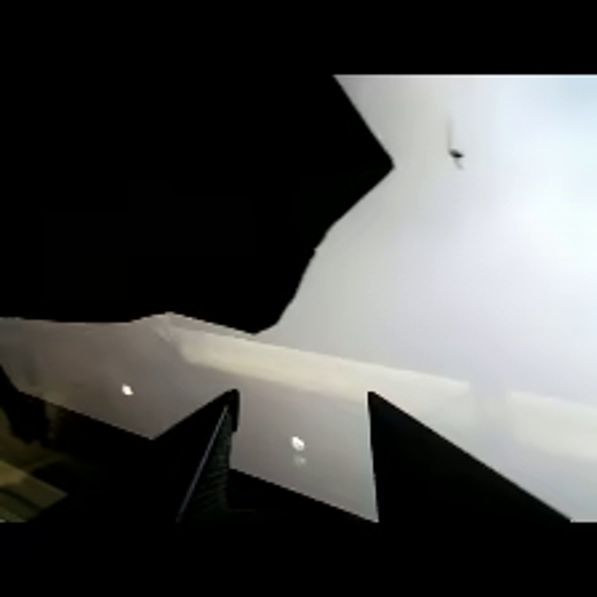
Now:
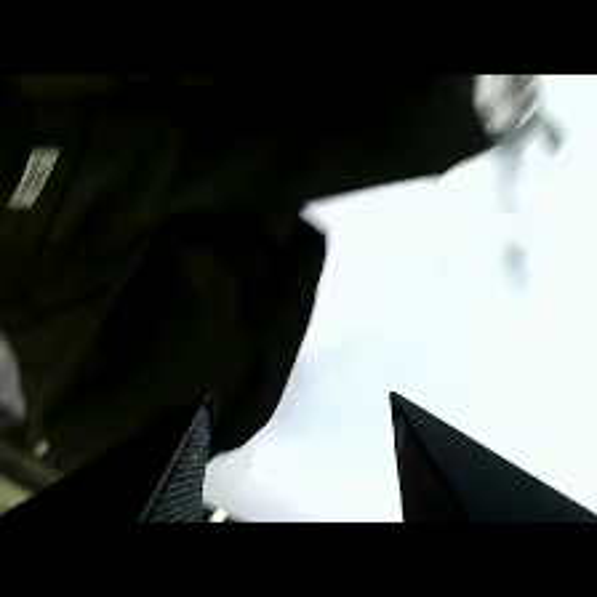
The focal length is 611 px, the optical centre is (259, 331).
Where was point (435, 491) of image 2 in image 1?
on the gripper
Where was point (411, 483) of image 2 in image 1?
on the gripper
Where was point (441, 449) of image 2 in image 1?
on the gripper
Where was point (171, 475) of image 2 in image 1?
on the gripper
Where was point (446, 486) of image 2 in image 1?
on the gripper
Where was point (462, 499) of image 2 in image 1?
on the gripper
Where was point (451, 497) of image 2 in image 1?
on the gripper
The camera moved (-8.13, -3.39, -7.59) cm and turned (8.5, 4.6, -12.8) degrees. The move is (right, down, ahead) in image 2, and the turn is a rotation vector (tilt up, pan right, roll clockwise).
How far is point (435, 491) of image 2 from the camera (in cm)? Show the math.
Match in image 1: it moves with the camera, so can't triangulate
Depth by eye: about 13.9 cm
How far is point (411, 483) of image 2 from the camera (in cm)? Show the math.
Match in image 1: it moves with the camera, so can't triangulate
Depth by eye: about 15.6 cm
